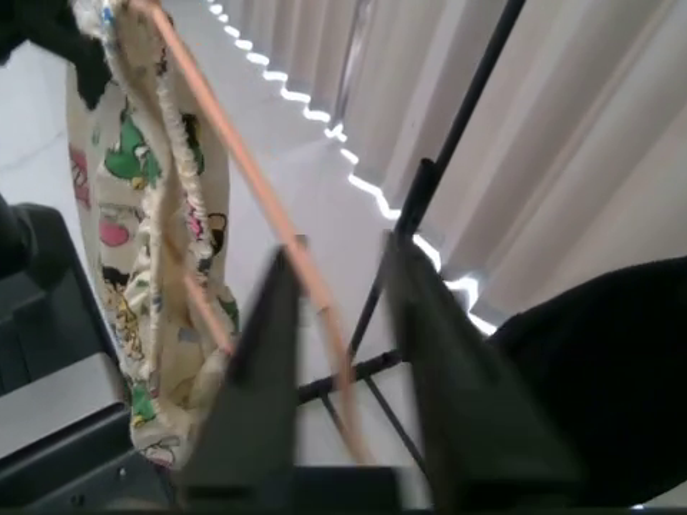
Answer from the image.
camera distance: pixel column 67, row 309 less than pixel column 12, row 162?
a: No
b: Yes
b
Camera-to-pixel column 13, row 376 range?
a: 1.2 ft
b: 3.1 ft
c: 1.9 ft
a
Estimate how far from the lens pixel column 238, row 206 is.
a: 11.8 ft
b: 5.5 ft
b
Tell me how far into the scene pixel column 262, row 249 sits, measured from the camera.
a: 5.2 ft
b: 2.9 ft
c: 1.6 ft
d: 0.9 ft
a
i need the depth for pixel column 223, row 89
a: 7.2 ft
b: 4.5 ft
a
